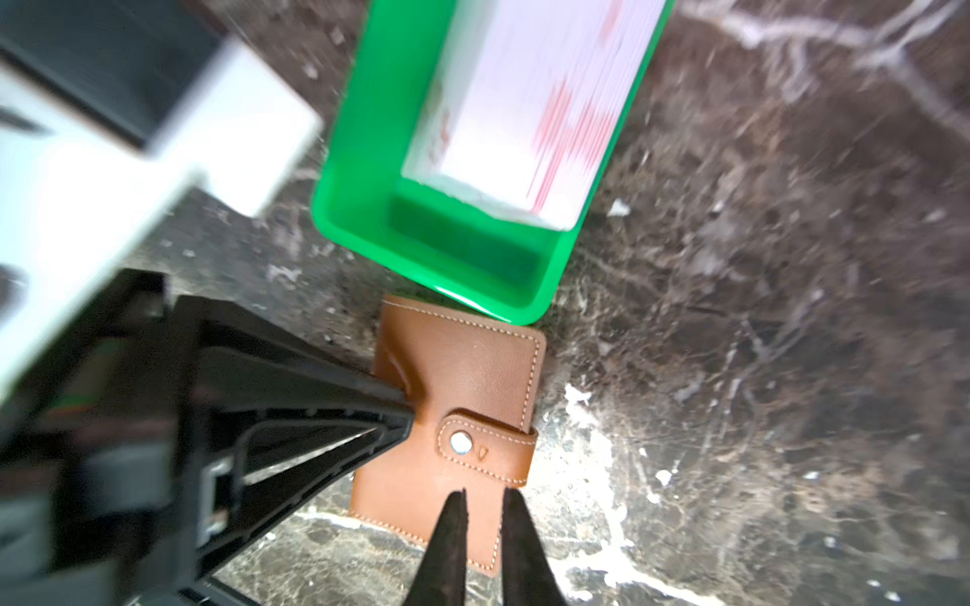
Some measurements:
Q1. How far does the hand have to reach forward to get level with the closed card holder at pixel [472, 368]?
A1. about 5.9 cm

